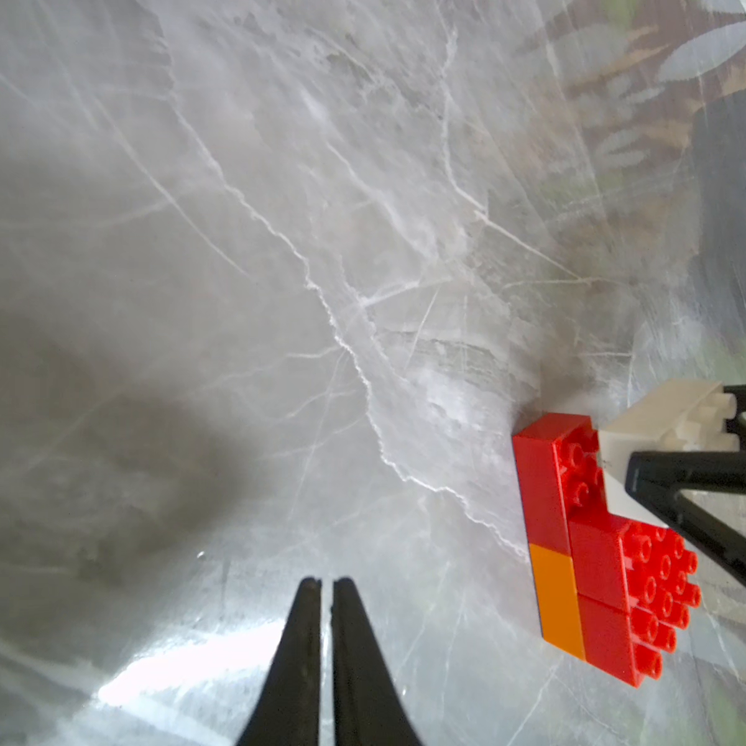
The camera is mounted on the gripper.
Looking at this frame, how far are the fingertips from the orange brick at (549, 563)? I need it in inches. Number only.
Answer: 5.5
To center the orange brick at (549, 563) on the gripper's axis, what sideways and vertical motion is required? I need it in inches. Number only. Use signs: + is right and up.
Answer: (3.9, -2.7)
